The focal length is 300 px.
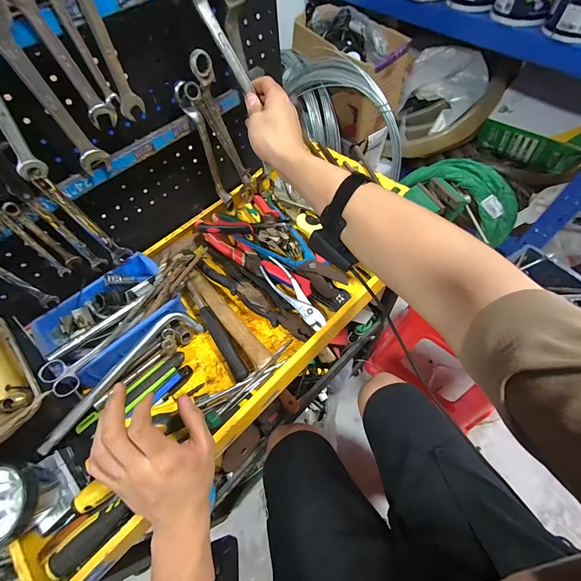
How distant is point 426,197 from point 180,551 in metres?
0.52

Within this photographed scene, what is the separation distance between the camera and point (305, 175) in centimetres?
35.6

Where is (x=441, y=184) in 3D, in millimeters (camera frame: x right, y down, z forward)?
(222, -156, 443)

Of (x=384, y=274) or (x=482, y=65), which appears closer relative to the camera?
(x=384, y=274)

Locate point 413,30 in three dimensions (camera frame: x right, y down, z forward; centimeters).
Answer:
(46.2, -97.4, 112.7)

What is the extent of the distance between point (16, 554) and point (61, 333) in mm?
275

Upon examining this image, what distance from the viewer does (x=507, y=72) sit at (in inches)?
43.78

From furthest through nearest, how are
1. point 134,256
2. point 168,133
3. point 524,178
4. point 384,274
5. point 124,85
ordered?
point 524,178
point 134,256
point 168,133
point 124,85
point 384,274

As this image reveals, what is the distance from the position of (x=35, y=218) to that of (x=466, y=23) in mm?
1308

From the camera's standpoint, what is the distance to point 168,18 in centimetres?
37.5

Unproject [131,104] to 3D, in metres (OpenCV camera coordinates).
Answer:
(-0.196, -0.230, 0.372)

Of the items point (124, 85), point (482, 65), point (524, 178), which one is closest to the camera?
point (124, 85)

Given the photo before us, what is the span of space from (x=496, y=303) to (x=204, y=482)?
329mm

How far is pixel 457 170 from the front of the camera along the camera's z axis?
1.16 meters

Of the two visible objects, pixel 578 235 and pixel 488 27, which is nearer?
pixel 488 27

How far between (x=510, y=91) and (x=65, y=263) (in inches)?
58.69

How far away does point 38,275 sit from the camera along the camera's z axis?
0.44 m

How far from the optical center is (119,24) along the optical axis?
1.144ft

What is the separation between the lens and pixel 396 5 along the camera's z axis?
1103mm

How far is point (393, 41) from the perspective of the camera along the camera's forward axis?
989mm

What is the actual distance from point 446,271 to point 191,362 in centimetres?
39.2

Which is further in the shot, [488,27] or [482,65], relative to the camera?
[482,65]

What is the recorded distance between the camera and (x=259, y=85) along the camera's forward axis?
416 mm
